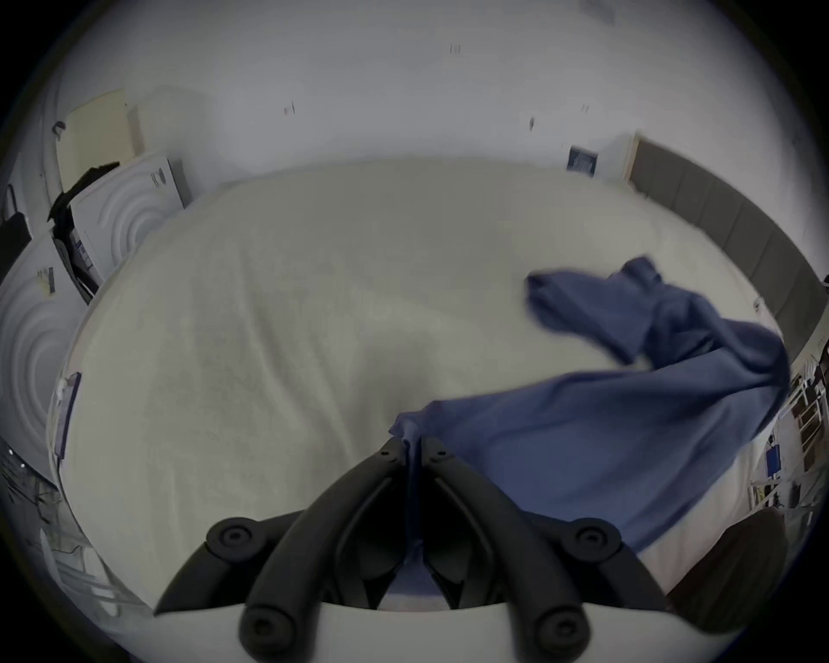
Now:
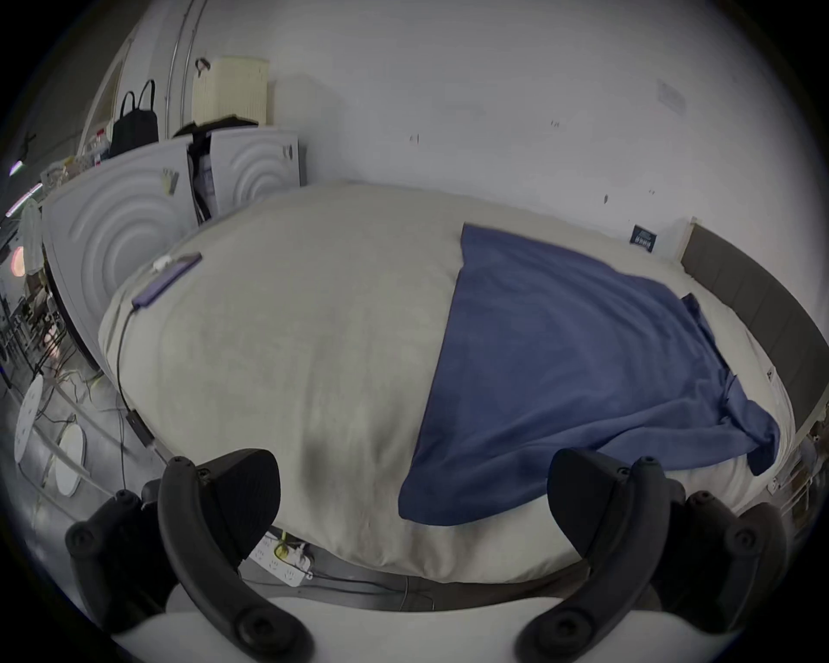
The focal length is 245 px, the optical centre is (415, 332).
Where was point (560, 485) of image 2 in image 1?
on the gripper
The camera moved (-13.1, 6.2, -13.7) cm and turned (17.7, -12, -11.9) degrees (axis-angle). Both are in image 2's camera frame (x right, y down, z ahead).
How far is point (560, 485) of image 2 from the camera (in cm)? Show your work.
In image 1: it moves with the camera, so can't triangulate
Depth by eye ≈ 6.7 cm
